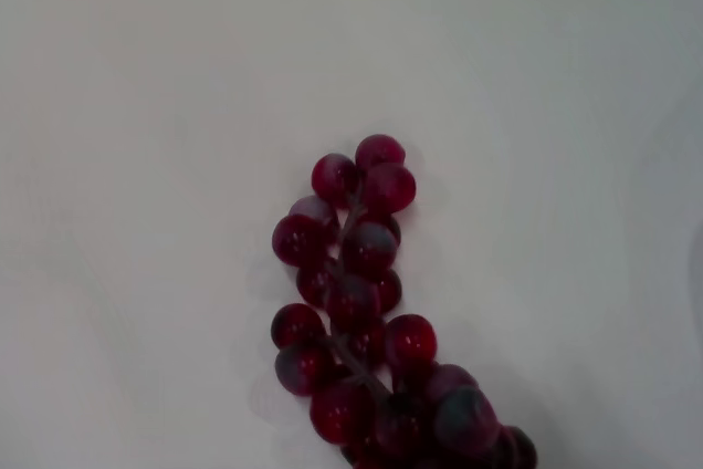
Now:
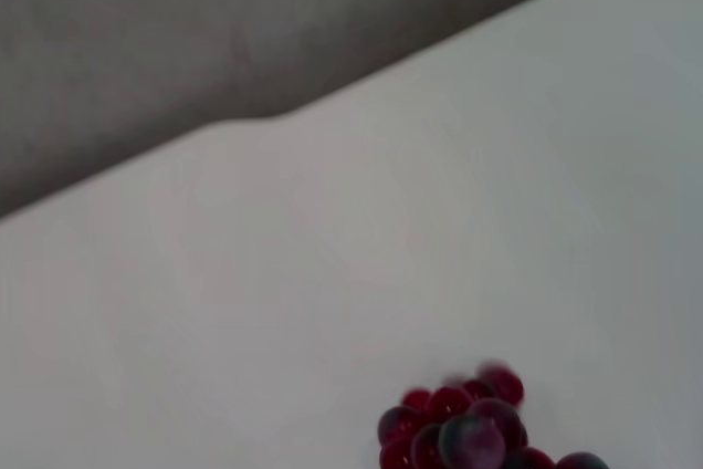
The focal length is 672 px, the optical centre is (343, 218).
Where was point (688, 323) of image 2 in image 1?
[639, 64]
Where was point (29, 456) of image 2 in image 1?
out of view
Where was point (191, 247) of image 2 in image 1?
[12, 3]
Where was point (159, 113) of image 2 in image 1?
out of view
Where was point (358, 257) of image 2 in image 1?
[232, 5]
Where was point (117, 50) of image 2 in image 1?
out of view
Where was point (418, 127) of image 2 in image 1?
out of view
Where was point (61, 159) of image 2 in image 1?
out of view
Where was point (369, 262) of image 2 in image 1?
[247, 11]
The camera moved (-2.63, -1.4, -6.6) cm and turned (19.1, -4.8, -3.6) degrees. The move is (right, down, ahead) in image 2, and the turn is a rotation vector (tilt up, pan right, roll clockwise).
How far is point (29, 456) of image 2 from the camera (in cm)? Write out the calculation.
Match in image 1: out of view, so can't triangulate
Depth ≈ 32.7 cm
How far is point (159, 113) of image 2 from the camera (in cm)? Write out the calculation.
Match in image 1: out of view, so can't triangulate
Depth ≈ 45.7 cm
